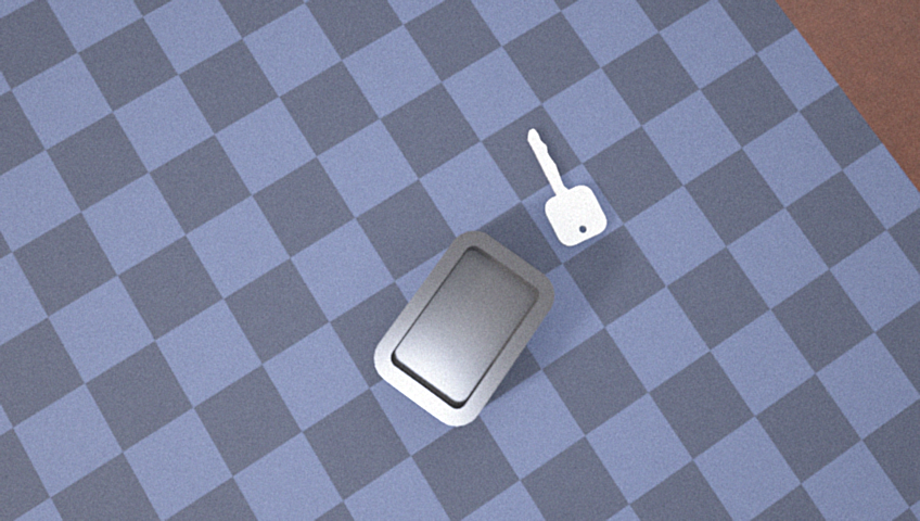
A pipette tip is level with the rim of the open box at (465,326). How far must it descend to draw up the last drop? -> 1.4 cm.
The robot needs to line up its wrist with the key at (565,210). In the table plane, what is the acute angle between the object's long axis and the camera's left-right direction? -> 64°.
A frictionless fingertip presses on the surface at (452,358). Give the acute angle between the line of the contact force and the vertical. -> 0°.
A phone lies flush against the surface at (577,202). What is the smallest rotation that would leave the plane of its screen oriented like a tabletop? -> 0°.
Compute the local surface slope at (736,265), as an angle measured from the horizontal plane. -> 0°.
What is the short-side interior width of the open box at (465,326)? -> 3.7 cm.
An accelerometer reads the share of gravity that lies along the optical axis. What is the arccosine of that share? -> 8°.
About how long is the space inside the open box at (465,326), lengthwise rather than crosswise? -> 6.1 cm.
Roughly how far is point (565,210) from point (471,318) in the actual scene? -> 6.7 cm.
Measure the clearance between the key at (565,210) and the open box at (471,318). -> 2.0 cm.
